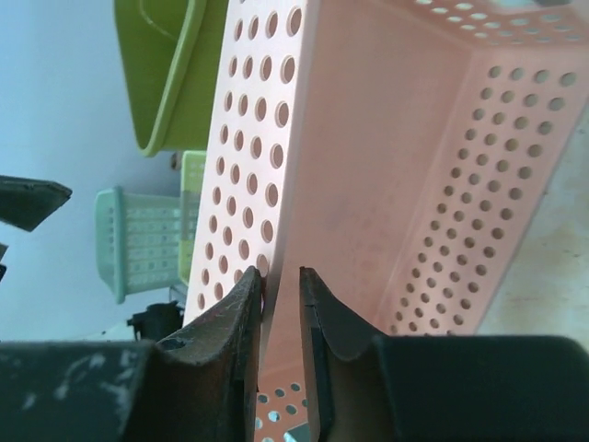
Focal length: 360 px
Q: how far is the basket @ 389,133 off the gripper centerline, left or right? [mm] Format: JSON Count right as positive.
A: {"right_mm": 69}
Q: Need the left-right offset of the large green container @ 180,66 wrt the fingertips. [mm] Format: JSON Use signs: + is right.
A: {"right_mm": -104}
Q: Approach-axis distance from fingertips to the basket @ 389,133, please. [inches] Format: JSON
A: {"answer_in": 5}
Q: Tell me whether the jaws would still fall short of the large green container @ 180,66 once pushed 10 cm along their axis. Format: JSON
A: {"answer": true}
